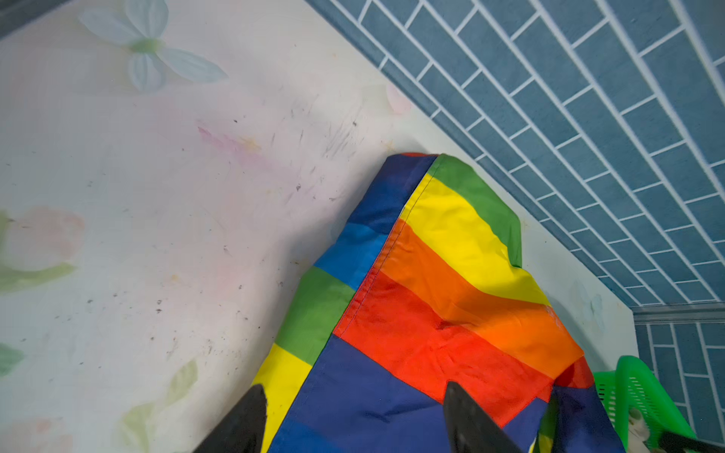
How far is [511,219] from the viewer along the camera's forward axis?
318mm

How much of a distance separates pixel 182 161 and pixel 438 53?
1.216ft

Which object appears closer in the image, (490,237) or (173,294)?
(173,294)

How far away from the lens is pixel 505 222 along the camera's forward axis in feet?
1.01

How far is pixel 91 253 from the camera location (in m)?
0.19

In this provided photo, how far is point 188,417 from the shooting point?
0.20m

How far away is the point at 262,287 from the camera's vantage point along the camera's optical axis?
0.797 feet

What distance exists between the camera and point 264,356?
9.07 inches

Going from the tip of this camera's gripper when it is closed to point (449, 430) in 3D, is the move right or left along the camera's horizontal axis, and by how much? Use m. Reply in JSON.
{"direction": "right", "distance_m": 0.032}

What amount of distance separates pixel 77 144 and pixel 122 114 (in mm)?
41

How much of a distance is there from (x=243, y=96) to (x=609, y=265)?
862 mm

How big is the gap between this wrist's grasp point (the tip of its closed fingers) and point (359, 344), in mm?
125

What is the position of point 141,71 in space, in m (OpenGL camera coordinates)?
(-0.200, 0.152, -0.239)

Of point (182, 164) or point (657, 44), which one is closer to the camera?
point (182, 164)

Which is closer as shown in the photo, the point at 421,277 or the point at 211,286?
the point at 211,286

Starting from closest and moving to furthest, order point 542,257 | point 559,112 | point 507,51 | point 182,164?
point 182,164, point 507,51, point 559,112, point 542,257

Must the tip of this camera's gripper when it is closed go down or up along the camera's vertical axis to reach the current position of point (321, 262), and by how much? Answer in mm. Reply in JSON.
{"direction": "up", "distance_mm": 34}

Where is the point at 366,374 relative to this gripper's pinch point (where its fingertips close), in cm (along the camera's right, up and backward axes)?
(1.1, -5.3, -12.1)

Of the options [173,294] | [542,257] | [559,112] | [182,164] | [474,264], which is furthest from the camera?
[542,257]

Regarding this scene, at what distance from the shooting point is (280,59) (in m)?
0.32

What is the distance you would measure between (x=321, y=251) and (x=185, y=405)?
167 mm

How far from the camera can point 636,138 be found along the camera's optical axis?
38.3 cm

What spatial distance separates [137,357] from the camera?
0.19 metres

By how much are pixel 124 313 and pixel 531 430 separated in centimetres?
37.6

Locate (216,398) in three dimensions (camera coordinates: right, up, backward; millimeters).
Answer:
(-112, -117, -206)

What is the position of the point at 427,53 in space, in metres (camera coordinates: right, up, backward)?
(0.110, 0.267, -0.381)

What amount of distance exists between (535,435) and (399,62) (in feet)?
1.60
